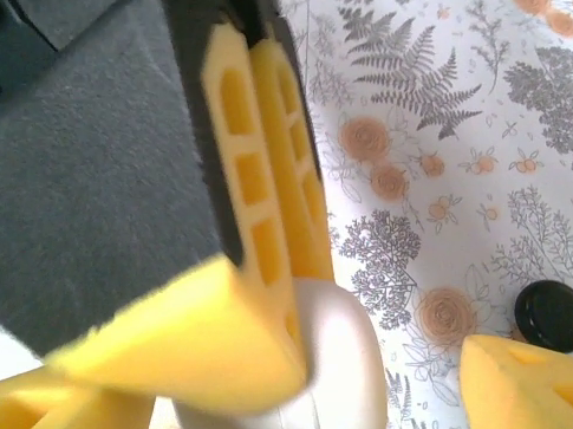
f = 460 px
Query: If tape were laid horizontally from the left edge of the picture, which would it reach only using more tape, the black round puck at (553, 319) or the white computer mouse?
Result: the black round puck
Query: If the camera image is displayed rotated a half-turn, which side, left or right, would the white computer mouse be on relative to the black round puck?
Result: right
